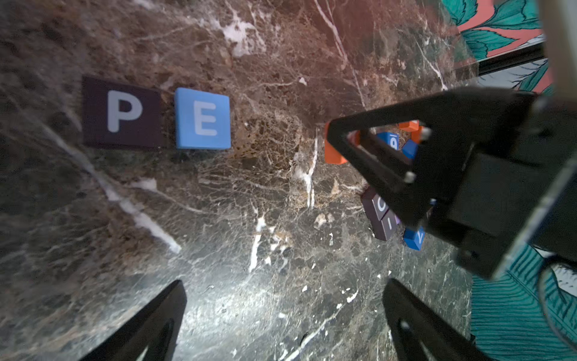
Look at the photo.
Set the gripper width for the blue block at <201, 108>: how wide is it in m?
Answer:
To fit around the blue block at <201, 108>, the fingers should spread 0.030m.
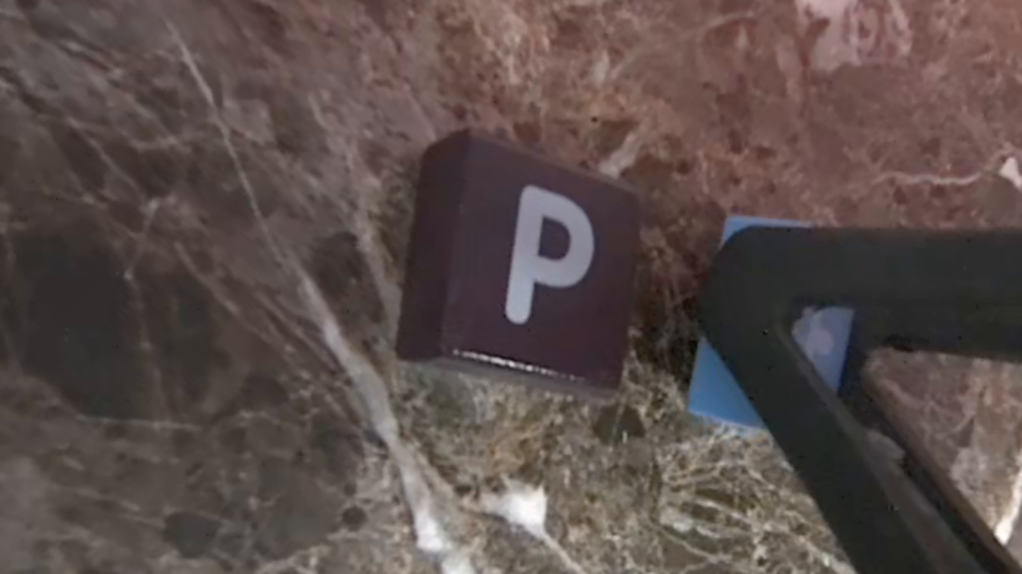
Set the gripper width for the block at <523, 229>: how wide is it in m?
Answer:
To fit around the block at <523, 229>, the fingers should spread 0.032m.
